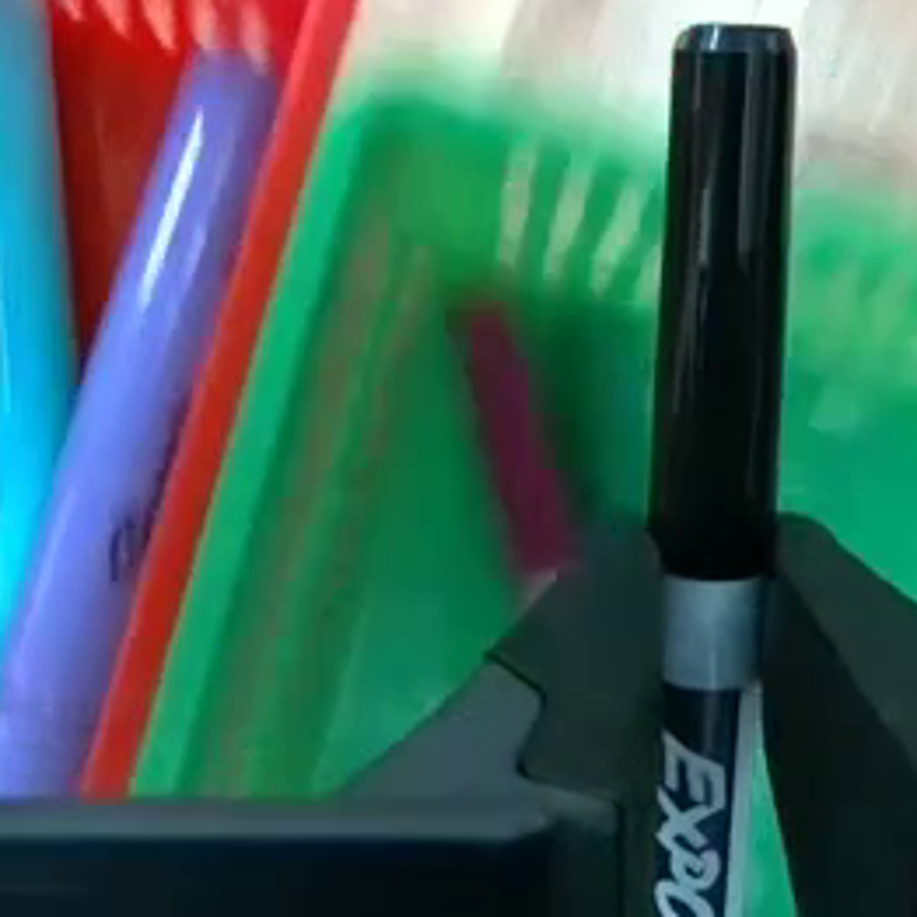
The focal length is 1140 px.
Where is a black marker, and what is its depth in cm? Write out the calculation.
Pixel: (726, 264)
Edge pixels: (653, 510), (772, 516)
Apparent size = √((772 - 653)² + (516 - 510)²) = 119 px
Real size ≈ 1.0 cm
Distance from the camera = focal length × real size / apparent size = 1140 × 1.0 / 119 = 9.6 cm
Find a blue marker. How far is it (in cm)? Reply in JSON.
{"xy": [1, 229], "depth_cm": 15.1}
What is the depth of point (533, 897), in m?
0.035
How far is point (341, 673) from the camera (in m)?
0.175
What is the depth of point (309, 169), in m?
0.121
